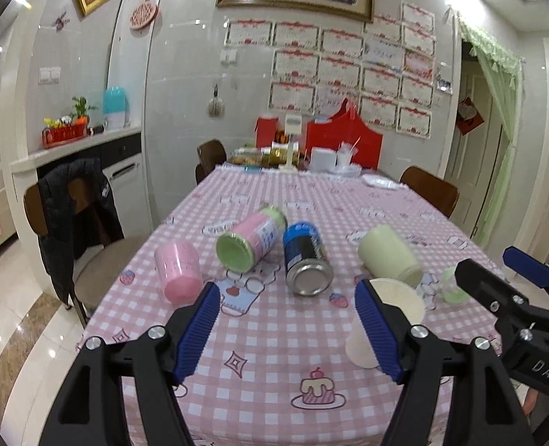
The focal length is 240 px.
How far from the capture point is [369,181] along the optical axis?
884 mm

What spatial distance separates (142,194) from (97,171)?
70.2 centimetres

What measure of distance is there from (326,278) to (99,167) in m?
1.00

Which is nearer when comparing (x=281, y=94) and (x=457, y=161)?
(x=281, y=94)

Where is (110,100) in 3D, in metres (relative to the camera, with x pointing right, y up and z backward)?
(-1.044, 0.768, -1.078)

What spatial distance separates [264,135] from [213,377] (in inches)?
46.72

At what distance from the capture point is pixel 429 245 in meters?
0.48

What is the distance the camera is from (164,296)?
0.30 m

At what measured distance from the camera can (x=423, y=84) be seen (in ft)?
3.73

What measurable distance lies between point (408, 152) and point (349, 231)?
3.998 ft

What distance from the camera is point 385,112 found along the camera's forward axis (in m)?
1.26

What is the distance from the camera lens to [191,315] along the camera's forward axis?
8.7cm

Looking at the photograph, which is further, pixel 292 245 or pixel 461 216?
pixel 461 216

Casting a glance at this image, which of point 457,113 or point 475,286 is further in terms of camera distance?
point 457,113

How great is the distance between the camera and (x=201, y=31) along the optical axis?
1.05 m

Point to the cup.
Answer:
(397,301)

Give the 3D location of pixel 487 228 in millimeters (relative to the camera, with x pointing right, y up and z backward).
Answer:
(2038, -55, -1589)

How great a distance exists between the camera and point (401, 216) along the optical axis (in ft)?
2.06
